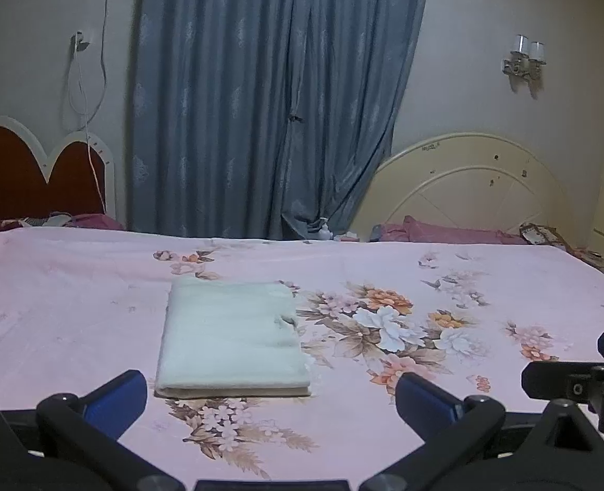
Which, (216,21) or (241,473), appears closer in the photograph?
(241,473)

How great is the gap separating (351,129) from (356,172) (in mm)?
235

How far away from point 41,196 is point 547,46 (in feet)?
10.89

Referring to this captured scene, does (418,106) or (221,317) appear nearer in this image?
(221,317)

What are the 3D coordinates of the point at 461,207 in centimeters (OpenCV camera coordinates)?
(99.0, -25.2, 225.4)

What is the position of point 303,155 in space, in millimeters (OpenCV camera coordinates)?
(9, -474, 2007)

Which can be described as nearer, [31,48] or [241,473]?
[241,473]

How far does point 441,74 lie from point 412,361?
2.00 m

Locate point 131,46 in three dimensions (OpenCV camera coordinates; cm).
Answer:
(-85.8, -106.9, 169.6)

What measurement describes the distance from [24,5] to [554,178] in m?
3.54

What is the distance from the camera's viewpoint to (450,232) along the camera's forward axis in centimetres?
218.8

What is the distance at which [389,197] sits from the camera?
215.8 cm

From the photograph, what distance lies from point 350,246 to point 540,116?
6.998 ft

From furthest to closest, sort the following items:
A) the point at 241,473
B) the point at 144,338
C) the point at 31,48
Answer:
the point at 31,48 → the point at 144,338 → the point at 241,473

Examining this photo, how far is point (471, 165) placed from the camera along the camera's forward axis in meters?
2.19

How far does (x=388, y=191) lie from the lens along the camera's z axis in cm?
214.8

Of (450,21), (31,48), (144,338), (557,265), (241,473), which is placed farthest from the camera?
(450,21)

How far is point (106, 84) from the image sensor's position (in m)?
1.73

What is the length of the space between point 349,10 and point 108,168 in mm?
1526

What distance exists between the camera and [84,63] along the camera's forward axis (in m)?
1.67

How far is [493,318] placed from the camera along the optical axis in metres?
0.69

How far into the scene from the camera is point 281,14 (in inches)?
67.54

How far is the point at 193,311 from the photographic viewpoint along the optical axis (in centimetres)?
53.2
